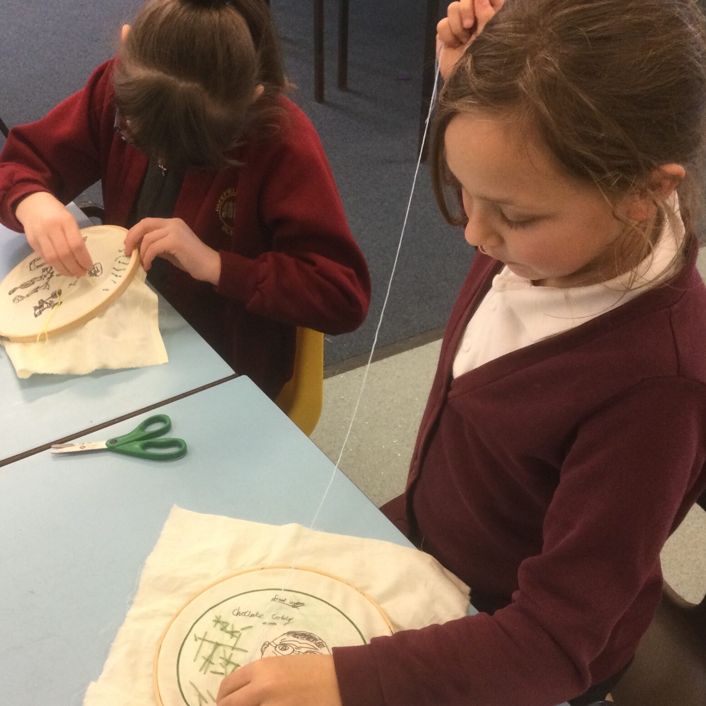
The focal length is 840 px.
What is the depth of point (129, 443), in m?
0.843
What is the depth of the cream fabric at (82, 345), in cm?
96.8
